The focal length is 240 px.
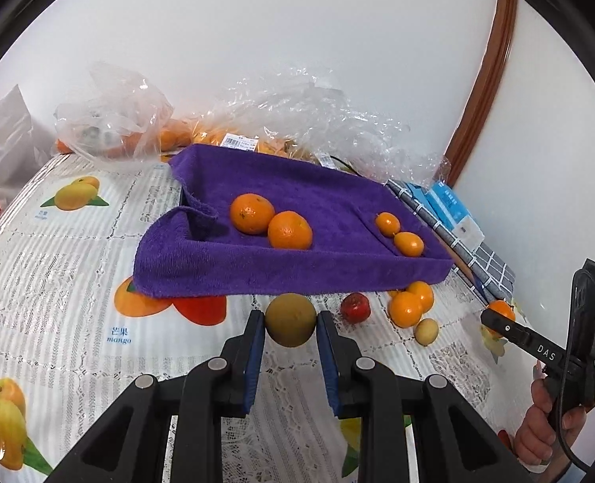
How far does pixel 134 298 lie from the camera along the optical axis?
0.134 m

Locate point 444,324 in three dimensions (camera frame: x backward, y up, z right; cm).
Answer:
(-22.8, -9.2, 16.9)

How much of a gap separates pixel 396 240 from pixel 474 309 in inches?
6.50

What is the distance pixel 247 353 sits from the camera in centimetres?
8.0

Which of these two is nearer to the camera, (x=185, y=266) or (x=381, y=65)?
(x=185, y=266)

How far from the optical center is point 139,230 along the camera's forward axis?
18.2 centimetres

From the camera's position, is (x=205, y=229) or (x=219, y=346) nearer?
(x=219, y=346)

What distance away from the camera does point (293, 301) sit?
116 mm

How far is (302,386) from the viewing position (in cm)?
13.1

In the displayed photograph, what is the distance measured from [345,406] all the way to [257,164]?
1.018 feet

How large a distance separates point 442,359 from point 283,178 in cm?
30.4

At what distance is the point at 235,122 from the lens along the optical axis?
0.378 meters

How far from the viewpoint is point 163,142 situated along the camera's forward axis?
312mm

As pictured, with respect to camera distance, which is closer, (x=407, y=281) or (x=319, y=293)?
(x=319, y=293)

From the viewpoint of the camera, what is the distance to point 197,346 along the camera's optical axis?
12.9 centimetres

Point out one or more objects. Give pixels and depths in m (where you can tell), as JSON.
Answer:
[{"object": "brownish-green round fruit", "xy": [290, 319], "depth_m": 0.111}, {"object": "small red fruit", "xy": [355, 307], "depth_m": 0.178}, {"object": "small yellowish fruit", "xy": [426, 331], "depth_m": 0.186}, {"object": "white bag", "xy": [4, 139]}, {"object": "tablecloth", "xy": [75, 266]}]

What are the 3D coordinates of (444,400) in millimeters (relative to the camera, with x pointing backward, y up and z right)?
(-51, -47, 45)

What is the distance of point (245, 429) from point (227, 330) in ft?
0.215
